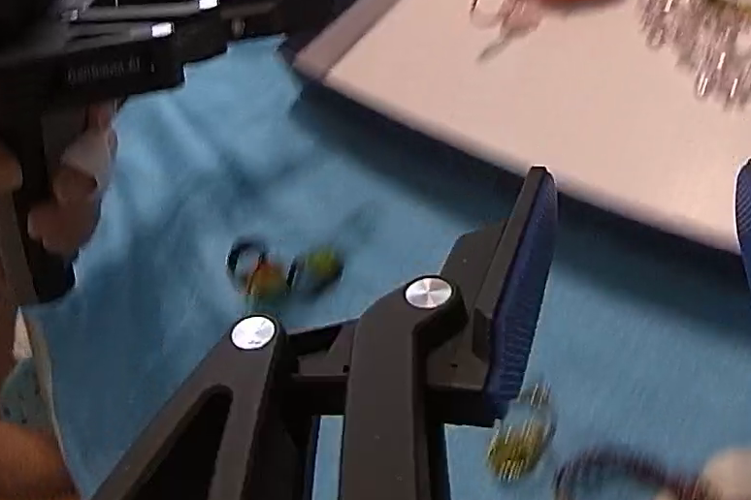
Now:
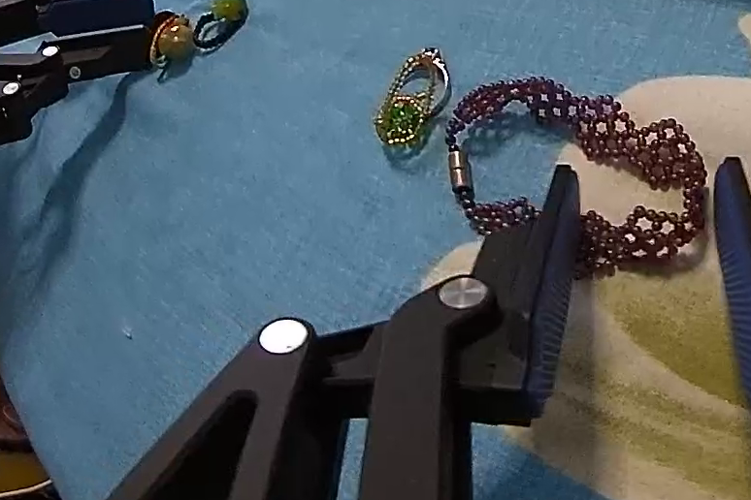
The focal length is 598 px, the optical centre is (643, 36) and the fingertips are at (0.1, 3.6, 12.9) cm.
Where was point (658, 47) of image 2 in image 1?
[749, 413]
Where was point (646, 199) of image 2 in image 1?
out of view
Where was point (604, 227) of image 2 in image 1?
out of view
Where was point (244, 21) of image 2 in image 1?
[338, 278]
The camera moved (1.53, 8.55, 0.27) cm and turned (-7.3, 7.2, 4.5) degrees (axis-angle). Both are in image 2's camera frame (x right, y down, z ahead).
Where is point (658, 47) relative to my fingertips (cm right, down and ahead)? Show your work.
Same point in image 1: (749, 413)
Lens distortion: too large to triangulate
Depth by eye ≈ 15.9 cm
Right of the camera = (x − centre x) × depth ÷ focal length = (658 − 643) × 15.9 ÷ 598 = 0.4 cm
Down from the camera = (y − centre y) × depth ÷ focal length = (47 − 36) × 15.9 ÷ 598 = 0.3 cm
From the fingertips = (right, down, depth) − fingertips = (0.4, 0.3, 15.9) − (0.1, 3.6, 12.9) = (0.3, -3.3, 3.0) cm
Is that point where the fingertips would close? no
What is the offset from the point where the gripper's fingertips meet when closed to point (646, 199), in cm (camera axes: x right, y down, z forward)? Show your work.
Same point in image 1: out of view, so can't triangulate
Depth by eye ≈ 13.1 cm
Right of the camera = (x − centre x) × depth ÷ focal length = (646 − 643) × 13.1 ÷ 598 = 0.1 cm
Down from the camera = (y − centre y) × depth ÷ focal length = (199 − 36) × 13.1 ÷ 598 = 3.6 cm
From the fingertips = (right, down, depth) − fingertips = (0.1, 3.6, 13.1) − (0.1, 3.6, 12.9) = (0.0, 0.0, 0.2) cm
Is that point where the fingertips would close? yes
